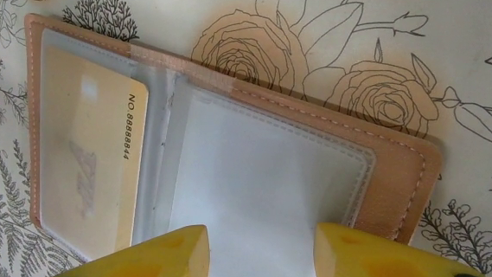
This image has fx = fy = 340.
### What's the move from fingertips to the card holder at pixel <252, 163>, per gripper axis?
left 0.1 inches, up 0.6 inches, forward 0.7 inches

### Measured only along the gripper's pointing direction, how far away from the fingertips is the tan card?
approx. 1.8 inches

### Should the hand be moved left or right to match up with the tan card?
left

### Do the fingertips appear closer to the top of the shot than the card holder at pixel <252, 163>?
no

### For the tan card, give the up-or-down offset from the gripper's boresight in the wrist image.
up 0.6 inches

